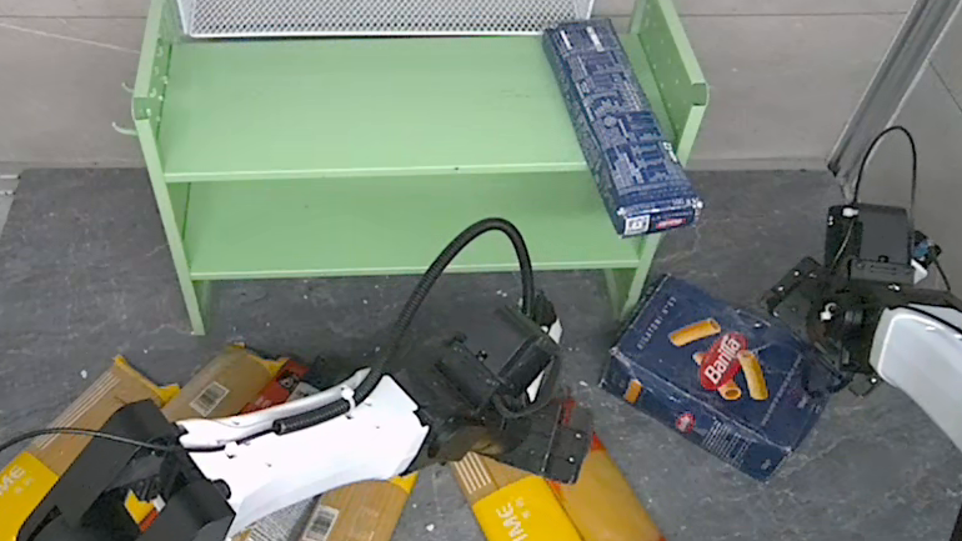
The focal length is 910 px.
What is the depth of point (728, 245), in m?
1.151
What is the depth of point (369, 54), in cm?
95.2
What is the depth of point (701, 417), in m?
0.929
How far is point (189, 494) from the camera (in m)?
0.482
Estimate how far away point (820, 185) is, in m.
1.258
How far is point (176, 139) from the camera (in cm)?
87.1
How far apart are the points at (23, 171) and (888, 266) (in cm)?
102.7
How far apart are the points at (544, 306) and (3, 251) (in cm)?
71.0
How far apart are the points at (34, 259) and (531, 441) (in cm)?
67.9
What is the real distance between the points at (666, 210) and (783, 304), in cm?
19.9
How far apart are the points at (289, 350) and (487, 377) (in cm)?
41.1
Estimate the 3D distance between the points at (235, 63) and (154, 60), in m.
0.147
